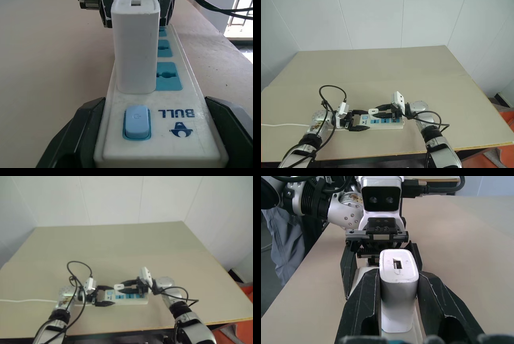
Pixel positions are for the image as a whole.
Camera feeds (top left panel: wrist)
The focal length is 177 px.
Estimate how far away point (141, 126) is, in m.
0.079
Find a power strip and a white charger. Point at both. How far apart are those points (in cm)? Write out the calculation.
Power strip: pixel (173, 116), depth ≈ 8.8 cm
White charger: pixel (135, 44), depth ≈ 8.4 cm
Offset in the image plane ≈ 4.0 cm
Depth offset = 8.8 - 8.4 = 0.4 cm
Straight-line distance = √(offset in the image plane² + depth offset²) = √(4.0² + 0.4²) = 4.0 cm
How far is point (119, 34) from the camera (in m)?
0.081
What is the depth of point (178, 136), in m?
0.078
